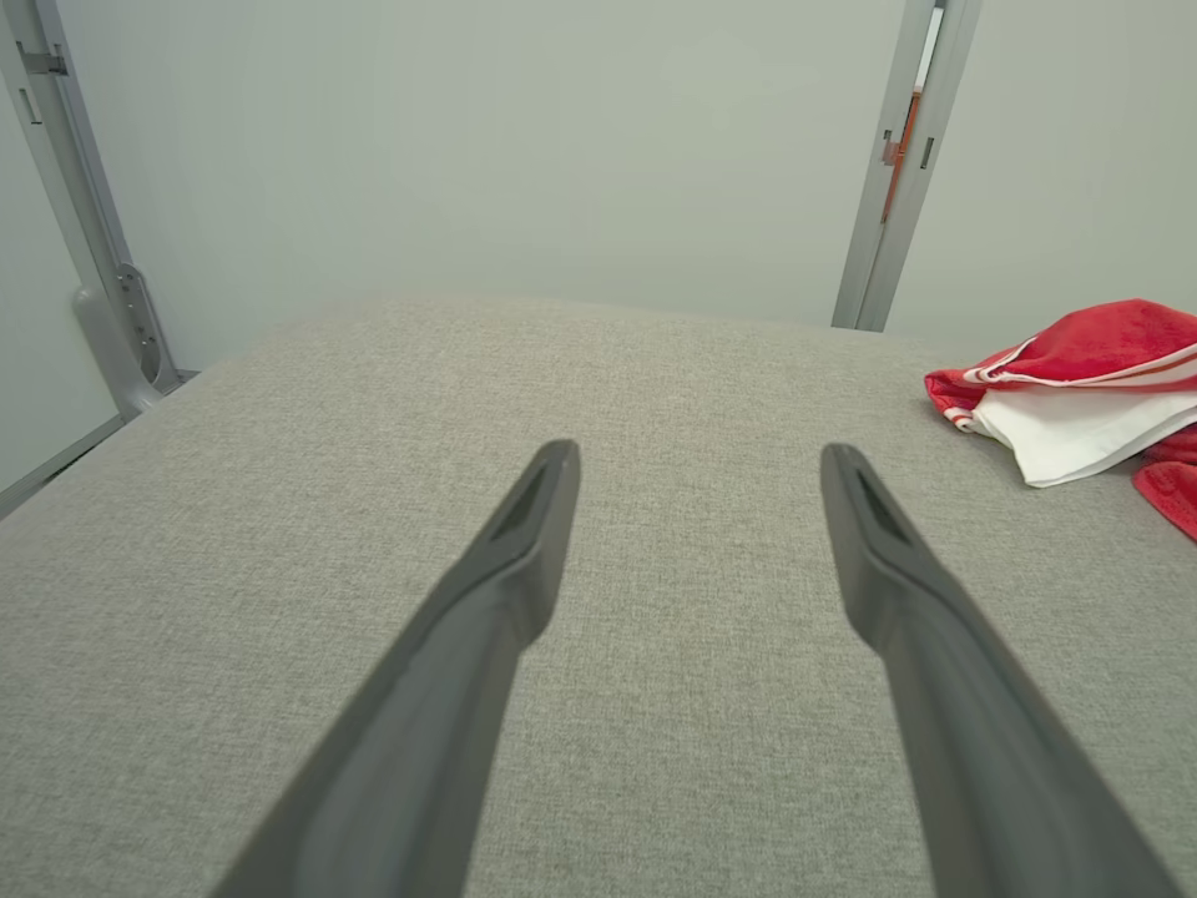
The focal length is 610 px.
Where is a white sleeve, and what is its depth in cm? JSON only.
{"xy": [1071, 432], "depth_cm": 33.8}
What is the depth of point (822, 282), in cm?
80.5
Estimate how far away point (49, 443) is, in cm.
69.5
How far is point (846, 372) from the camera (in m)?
0.424
